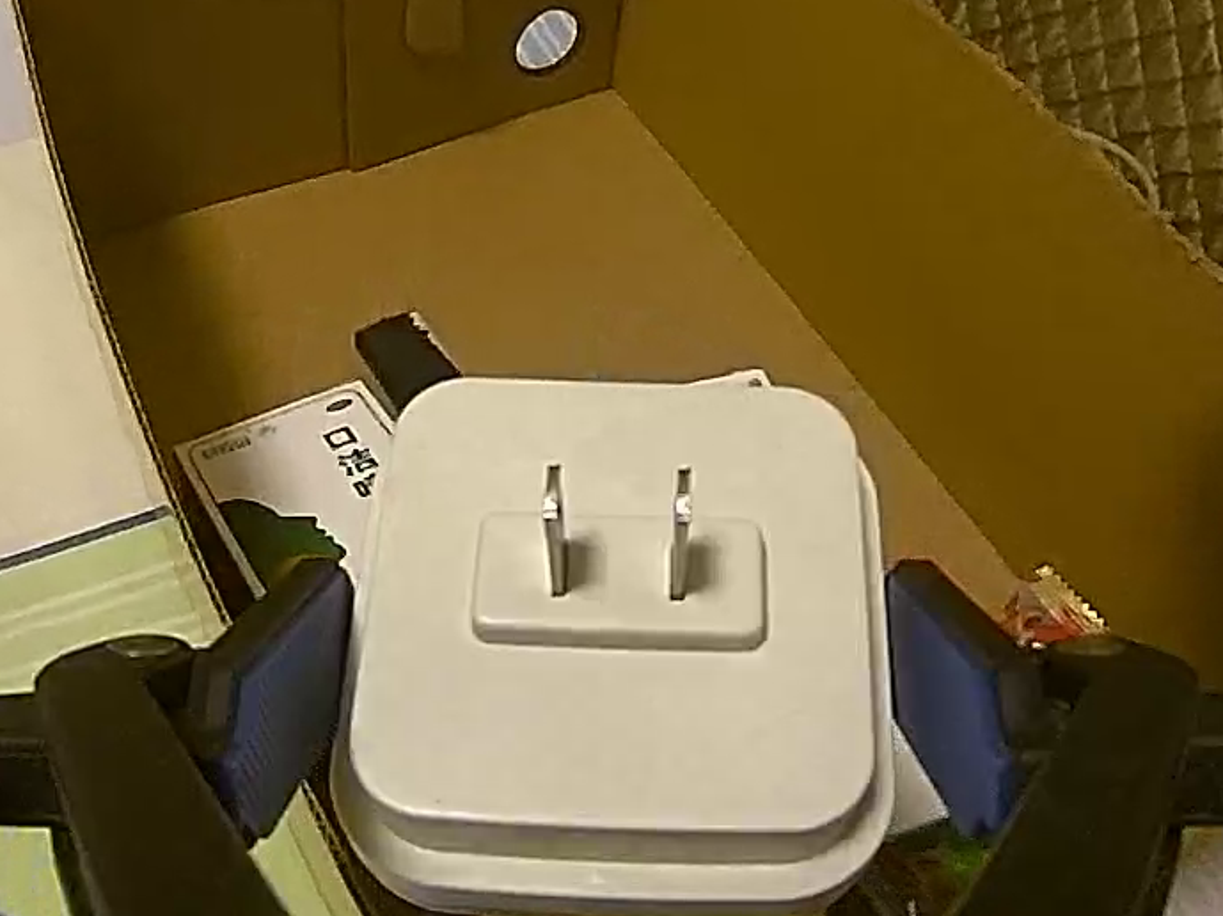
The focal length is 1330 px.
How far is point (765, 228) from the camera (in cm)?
42.7
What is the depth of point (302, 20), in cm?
39.1
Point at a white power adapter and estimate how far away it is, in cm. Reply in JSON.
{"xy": [622, 693], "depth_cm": 12.3}
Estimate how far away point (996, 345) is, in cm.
34.0
